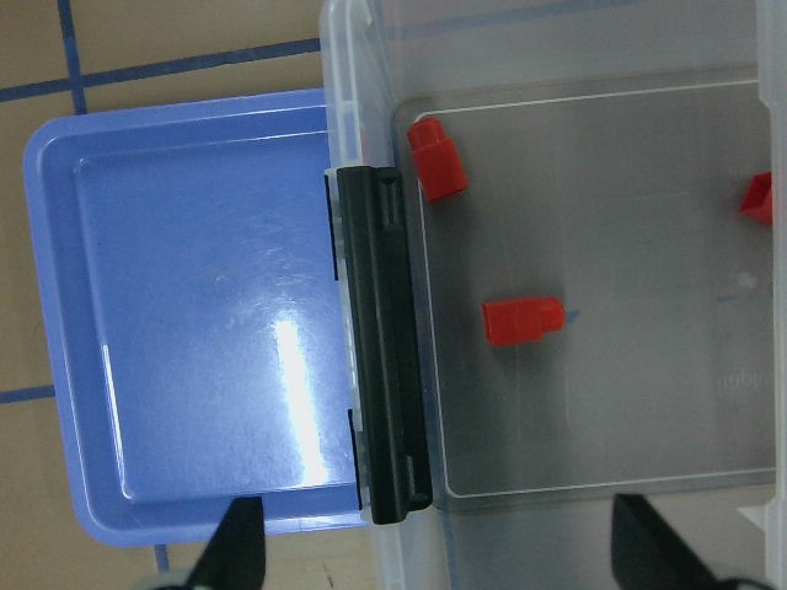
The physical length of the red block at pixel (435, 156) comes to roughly 58 mm.
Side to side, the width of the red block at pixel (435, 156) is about 32 mm.
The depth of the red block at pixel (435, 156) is 410 mm.
